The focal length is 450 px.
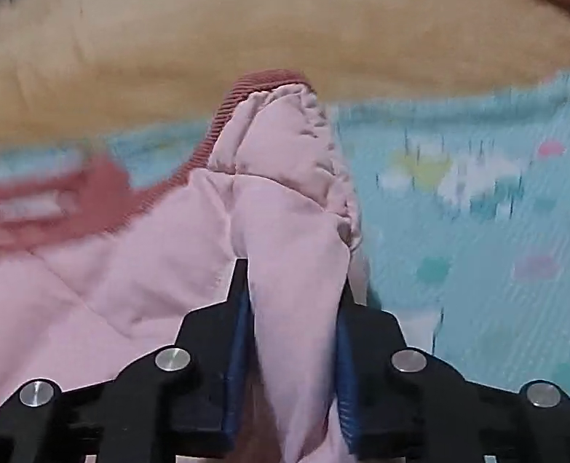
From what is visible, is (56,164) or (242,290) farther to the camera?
(56,164)

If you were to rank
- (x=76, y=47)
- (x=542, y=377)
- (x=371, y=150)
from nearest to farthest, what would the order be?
(x=542, y=377), (x=371, y=150), (x=76, y=47)

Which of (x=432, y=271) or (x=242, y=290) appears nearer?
(x=242, y=290)

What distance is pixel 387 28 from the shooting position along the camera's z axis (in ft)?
1.839

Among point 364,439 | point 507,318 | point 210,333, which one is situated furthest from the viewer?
point 507,318

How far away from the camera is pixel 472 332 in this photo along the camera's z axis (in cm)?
25.0

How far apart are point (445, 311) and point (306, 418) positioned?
7.53 inches

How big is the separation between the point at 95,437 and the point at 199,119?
41.1 centimetres

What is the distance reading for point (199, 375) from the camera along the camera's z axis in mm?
80

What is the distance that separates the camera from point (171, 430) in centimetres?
6.8

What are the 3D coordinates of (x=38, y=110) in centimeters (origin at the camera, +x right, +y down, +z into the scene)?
(-34.3, -15.6, 53.3)

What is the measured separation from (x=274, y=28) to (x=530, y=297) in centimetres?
52.6

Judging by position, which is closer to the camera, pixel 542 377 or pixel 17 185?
pixel 542 377

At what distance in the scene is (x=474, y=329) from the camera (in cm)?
25.1

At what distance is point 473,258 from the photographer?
0.287m

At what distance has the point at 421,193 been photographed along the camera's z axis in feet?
1.097

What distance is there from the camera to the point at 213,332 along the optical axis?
0.300 feet

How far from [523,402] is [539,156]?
34.1 centimetres

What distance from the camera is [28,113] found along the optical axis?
1.741ft

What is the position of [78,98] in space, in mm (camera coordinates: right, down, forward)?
(-280, -170, 536)

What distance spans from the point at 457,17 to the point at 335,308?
0.608m

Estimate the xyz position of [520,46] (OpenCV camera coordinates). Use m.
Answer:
(0.304, -0.226, 0.477)

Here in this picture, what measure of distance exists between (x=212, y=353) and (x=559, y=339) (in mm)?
236
